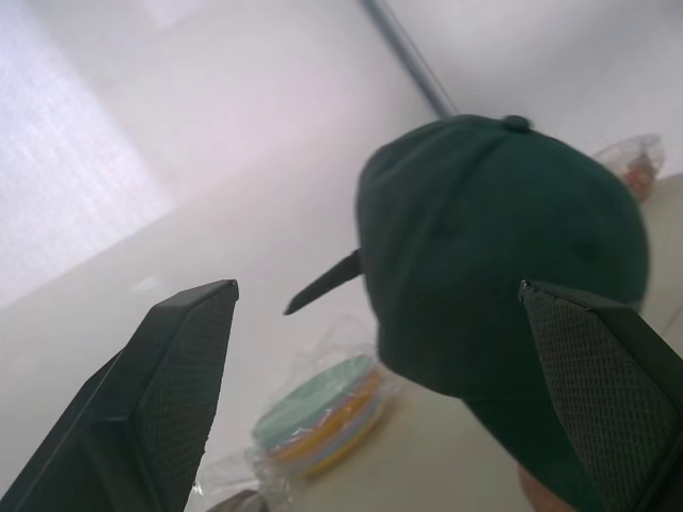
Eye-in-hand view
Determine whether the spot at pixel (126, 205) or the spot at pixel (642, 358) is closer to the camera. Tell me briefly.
Pretty sure it's the spot at pixel (642, 358).
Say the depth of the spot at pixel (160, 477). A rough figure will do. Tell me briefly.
The depth is 6 centimeters.
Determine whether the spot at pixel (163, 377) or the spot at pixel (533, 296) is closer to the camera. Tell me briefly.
The spot at pixel (163, 377) is nearer the lens.
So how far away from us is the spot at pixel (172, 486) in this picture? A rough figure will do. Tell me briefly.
About 7 centimeters from the camera.
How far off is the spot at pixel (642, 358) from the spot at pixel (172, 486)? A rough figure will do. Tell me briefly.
Somewhere around 8 centimeters.
